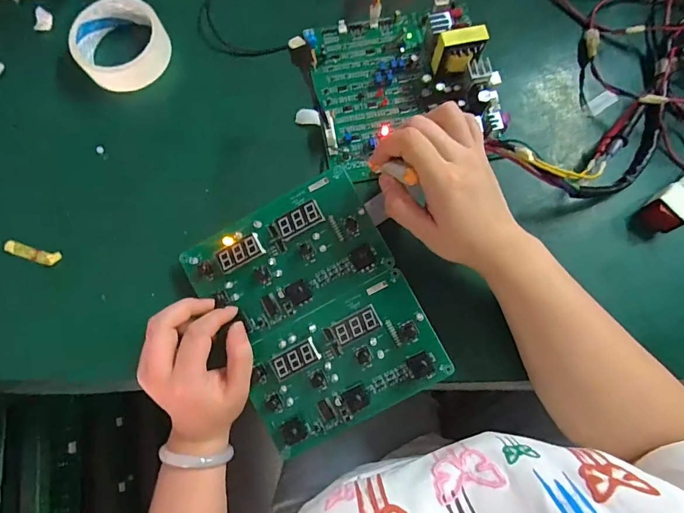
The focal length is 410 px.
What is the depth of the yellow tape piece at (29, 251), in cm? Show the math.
Edges: (3, 246), (60, 261)
Physical size ≈ 5.5 cm
Size in the image = √((60 − 3)² + (261 − 246)²) = 59 px
Distance = focal length × physical size / size in the image = 410 × 5.5 / 59 = 38.2 cm
